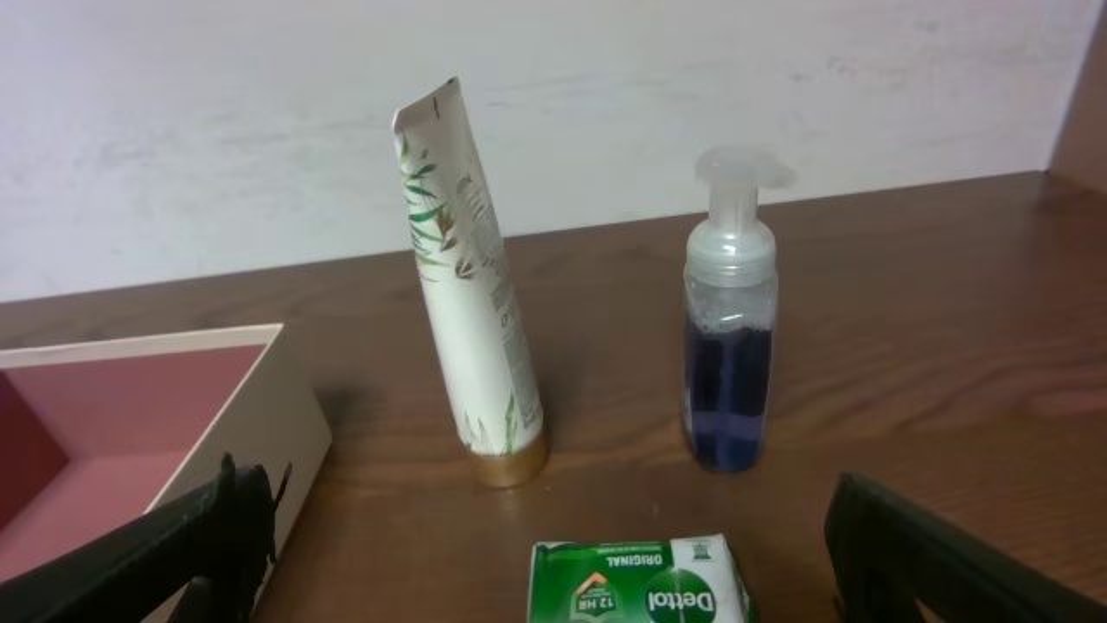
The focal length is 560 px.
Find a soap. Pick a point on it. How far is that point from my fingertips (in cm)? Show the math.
Where the fingertips would meet: pixel (547, 515), depth: about 9.5 cm
Soap: pixel (644, 582), depth: about 22.7 cm
Forward = object depth - fingertip depth = 22.7 - 9.5 = 13.2 cm
Right of the fingertips: about 3.9 cm
Down from the fingertips: about 7.6 cm
Straight-line distance = sqrt(forward^2 + right^2 + down^2) = sqrt(13.2^2 + 3.9^2 + 7.6^2) = 15.7 cm
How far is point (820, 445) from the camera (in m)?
0.315
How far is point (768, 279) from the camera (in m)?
0.261
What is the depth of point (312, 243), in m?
0.616
